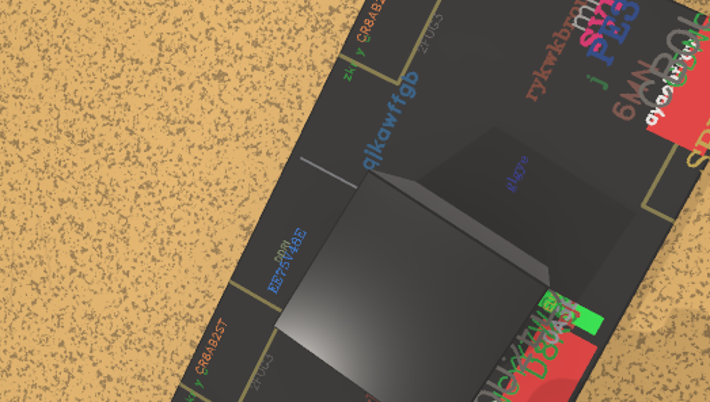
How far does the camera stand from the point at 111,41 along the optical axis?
0.215 m

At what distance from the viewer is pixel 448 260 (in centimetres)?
11.0

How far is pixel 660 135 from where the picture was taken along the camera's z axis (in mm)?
140

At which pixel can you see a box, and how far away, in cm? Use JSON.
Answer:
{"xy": [516, 143], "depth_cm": 15.0}

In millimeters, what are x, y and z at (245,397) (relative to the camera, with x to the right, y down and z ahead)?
(-28, 52, 169)

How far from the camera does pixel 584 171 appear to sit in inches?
5.71

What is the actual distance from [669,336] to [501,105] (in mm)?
79

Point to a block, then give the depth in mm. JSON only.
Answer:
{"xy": [413, 302], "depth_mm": 112}

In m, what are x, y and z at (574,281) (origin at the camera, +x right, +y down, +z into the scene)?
(0.052, 0.019, 0.145)

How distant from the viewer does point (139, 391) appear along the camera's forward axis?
0.210m

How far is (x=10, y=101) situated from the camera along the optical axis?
0.741 feet

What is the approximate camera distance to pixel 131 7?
214 millimetres

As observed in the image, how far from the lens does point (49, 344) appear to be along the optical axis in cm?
22.0
